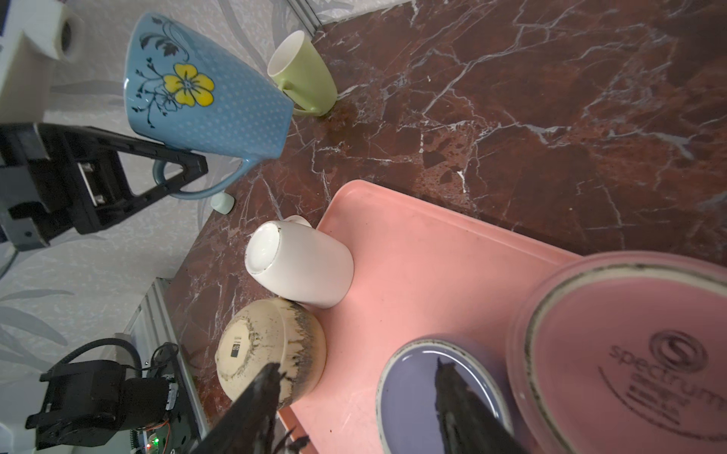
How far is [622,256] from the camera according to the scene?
0.097 m

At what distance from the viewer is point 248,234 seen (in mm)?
474

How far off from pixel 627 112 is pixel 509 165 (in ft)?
0.300

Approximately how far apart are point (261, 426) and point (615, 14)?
413 millimetres

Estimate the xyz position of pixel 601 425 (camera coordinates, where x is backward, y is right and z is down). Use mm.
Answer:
(-86, 83, 62)

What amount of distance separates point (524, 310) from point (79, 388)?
49.5cm

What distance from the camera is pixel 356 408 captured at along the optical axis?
249 mm

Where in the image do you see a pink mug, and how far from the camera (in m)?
[629,353], 0.090 m

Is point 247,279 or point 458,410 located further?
point 247,279

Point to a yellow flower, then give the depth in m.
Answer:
(188, 84), 0.171 m

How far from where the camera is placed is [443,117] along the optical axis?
1.043 ft

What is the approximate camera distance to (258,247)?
25.4 centimetres

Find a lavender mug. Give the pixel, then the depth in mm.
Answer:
(409, 389), 151 mm

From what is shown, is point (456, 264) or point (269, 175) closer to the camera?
point (456, 264)

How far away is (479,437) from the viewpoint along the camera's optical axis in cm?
6.7

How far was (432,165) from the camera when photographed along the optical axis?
30.2 centimetres

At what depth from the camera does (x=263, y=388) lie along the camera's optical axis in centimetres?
8.4

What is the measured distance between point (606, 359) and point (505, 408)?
0.172 feet

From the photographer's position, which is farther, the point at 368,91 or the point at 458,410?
the point at 368,91

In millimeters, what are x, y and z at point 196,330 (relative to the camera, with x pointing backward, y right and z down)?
(-454, -282, 168)
